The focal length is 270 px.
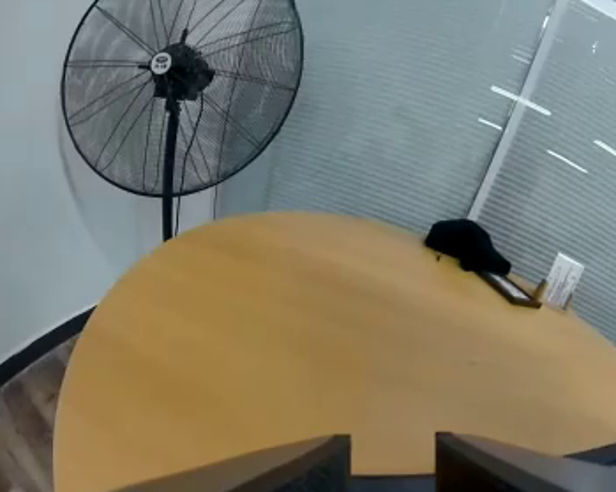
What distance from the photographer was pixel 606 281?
0.566 metres

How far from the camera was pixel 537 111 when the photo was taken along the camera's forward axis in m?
0.629

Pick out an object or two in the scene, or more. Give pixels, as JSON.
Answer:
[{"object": "standing fan", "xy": [184, 62]}]

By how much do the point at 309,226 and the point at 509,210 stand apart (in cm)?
67.4

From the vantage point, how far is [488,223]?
0.778 metres

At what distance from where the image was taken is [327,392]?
0.621 ft

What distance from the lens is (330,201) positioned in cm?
105.0

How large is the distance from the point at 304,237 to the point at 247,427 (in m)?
0.384

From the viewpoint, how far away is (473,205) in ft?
2.586

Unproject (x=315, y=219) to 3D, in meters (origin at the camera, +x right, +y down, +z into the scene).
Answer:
(0.016, -0.062, 0.650)

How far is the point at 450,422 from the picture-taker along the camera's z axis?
16.5 cm

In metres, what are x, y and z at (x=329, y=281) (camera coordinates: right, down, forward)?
(0.028, 0.048, 0.371)

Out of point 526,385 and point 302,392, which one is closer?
point 302,392

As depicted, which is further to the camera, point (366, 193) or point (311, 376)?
point (366, 193)

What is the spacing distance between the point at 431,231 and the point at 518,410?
1.875ft

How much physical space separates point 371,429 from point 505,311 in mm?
404

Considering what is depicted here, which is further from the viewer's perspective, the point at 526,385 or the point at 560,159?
the point at 560,159

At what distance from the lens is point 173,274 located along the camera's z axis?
318 mm
